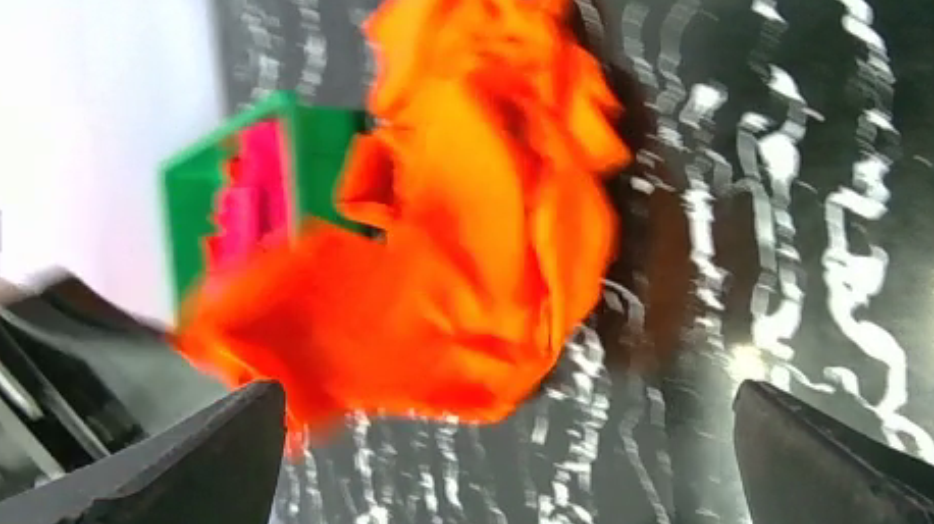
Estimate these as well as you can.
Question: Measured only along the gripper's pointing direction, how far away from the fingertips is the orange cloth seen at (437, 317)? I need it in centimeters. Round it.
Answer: 17 cm

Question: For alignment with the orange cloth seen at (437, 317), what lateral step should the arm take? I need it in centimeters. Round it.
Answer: left by 4 cm

